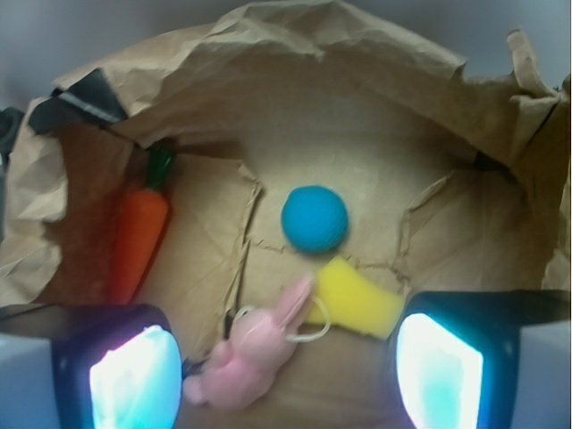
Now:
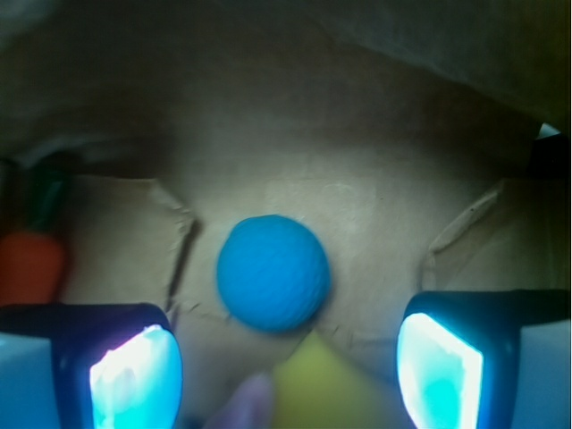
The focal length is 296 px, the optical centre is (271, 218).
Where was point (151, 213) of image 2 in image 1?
[231, 181]
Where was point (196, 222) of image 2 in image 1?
[262, 188]
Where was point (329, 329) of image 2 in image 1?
[345, 257]
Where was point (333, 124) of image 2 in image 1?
[354, 129]
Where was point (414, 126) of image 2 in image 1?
[405, 133]
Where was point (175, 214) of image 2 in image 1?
[250, 182]
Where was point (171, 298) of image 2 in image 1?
[245, 236]
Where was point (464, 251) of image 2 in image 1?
[429, 212]
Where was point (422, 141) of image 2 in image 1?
[409, 143]
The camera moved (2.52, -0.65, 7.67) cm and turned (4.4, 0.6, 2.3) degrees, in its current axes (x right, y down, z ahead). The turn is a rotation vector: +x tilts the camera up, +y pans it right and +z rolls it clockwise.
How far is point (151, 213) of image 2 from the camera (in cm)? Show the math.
In image 1: (231, 181)
Lens distortion: small
Corrected for the turn = (231, 181) rotated by (-4.4, -0.6, -2.3) degrees = (227, 206)
Shift in x = 227 - 151 = 76 px
Pixels from centre = 227 - 271 = -44 px
Depth = (focal length * move right - pixels from centre * move ahead) / shift = (296 * 2.52 - (-44) * 7.67) / 76 = (745.92 - (-337.48)) / 76 = 1083.4 / 76 = 14.3 cm
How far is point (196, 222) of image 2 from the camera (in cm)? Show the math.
In image 1: (262, 188)
Lens distortion: small
Corrected for the turn = (262, 188) rotated by (-4.4, -0.6, -2.3) degrees = (258, 211)
Shift in x = 258 - 196 = 62 px
Pixels from centre = 258 - 271 = -13 px
Depth = (focal length * move right - pixels from centre * move ahead) / shift = (296 * 2.52 - (-13) * 7.67) / 62 = (745.92 - (-99.71)) / 62 = 845.63 / 62 = 13.6 cm
